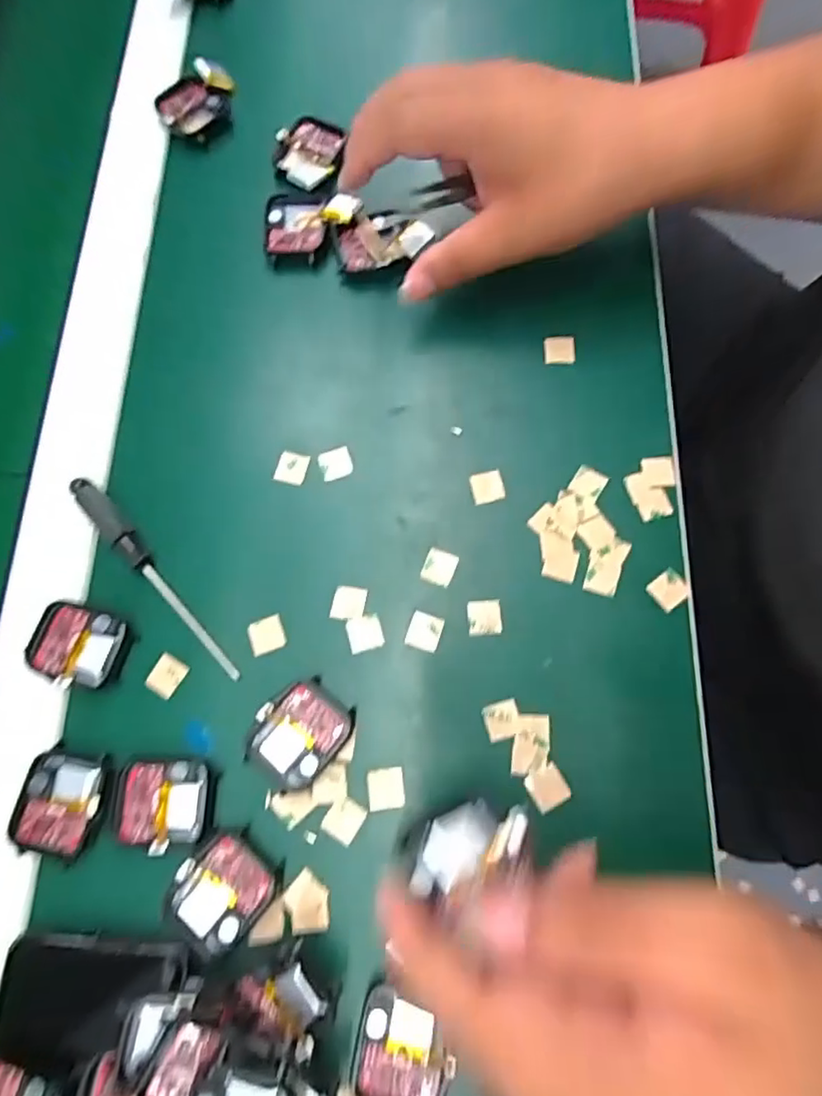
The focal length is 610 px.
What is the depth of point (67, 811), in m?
0.27
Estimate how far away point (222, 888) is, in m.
0.26
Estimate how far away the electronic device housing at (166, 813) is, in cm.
27.2
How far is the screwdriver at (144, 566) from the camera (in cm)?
30.4
